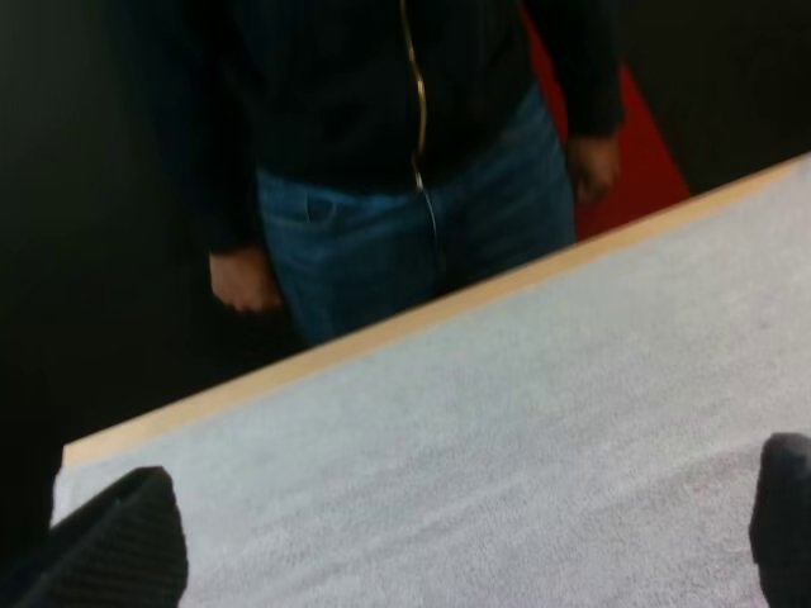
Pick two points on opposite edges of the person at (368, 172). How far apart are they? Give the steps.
Physical size ≈ 55.9 cm
Opposite edges: (169, 172), (617, 172)
Apparent size = 617 − 169 = 448 px
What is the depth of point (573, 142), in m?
1.00
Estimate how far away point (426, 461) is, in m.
0.66
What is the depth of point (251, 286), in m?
0.96
